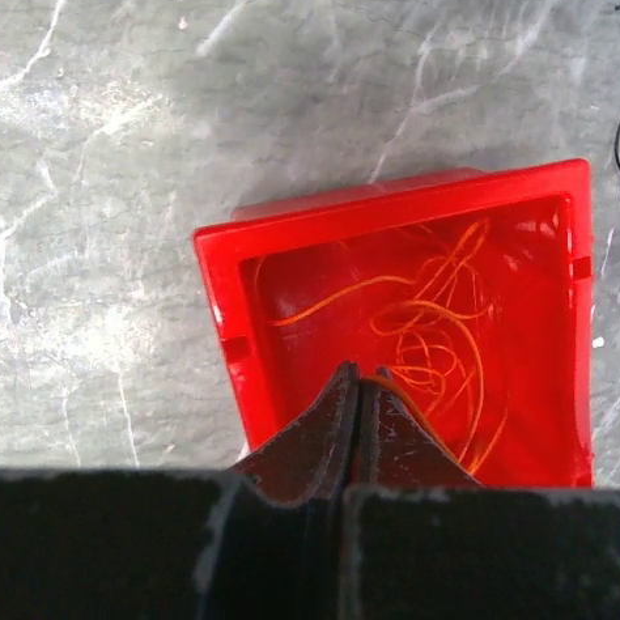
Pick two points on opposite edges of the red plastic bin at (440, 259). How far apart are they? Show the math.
Physical size ≈ 12.3 cm
Opposite edges: (215, 323), (589, 323)
Apparent size = 589 − 215 = 374 px
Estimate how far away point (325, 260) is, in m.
0.234
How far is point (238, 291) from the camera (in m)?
0.157
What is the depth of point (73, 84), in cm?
19.5
